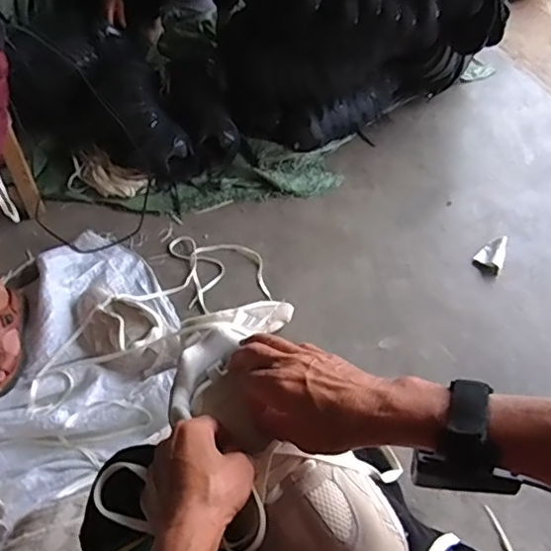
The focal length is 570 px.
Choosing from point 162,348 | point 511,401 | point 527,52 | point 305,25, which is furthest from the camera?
point 527,52

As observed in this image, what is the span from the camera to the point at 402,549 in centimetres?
44.7

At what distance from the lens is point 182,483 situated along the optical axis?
363 mm

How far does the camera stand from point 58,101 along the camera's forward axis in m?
1.712

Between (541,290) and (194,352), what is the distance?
1.136 meters

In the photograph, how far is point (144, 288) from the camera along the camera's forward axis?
138.5cm

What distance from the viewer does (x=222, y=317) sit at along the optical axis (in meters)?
1.115

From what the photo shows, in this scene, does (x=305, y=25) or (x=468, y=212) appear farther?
(x=468, y=212)

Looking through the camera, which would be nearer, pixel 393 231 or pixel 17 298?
pixel 17 298

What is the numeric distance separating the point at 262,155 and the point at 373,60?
0.428 metres

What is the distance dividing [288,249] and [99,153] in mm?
673

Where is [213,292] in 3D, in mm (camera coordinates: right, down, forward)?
(-155, 42, 1404)

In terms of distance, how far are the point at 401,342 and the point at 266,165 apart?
69.1cm

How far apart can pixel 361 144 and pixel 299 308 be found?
2.413 feet

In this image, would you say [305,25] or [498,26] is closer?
[305,25]

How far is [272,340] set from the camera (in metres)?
0.484

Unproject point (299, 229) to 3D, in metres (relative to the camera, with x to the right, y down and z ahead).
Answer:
(0.064, -0.126, 1.551)

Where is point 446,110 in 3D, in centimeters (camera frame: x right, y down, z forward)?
(58.6, -56.5, 196.7)

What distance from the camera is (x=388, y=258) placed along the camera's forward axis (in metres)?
1.480

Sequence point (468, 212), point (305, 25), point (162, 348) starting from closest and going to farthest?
point (162, 348), point (305, 25), point (468, 212)

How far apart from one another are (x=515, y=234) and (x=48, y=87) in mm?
1401

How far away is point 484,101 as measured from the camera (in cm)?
202.1

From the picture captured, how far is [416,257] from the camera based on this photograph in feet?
4.868
